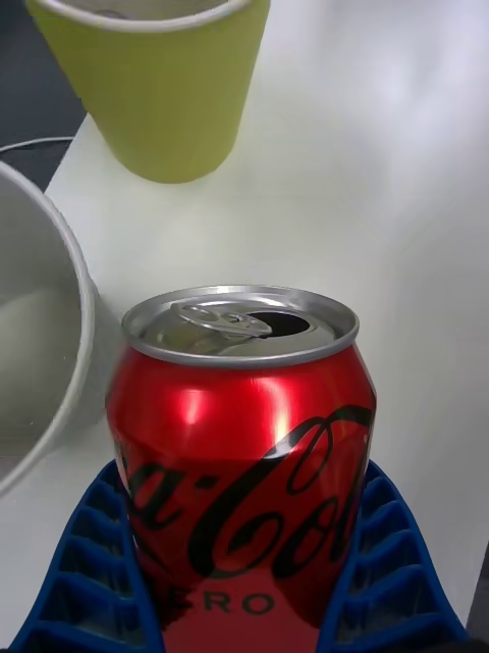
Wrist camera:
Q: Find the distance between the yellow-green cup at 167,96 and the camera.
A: 305 mm
